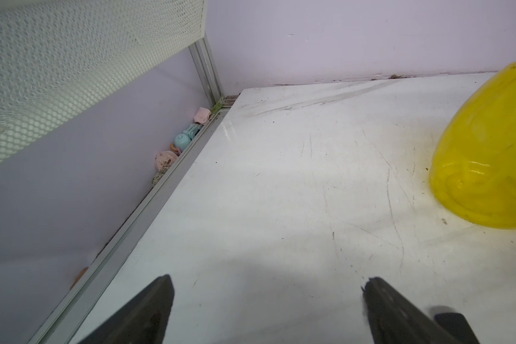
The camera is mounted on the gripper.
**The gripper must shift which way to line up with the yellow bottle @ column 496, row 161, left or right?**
Right.

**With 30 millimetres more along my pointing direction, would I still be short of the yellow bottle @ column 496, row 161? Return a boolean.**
True

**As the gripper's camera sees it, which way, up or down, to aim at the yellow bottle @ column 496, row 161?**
Up.

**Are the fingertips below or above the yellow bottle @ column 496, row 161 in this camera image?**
Below.

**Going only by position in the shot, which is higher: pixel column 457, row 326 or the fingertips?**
The fingertips.

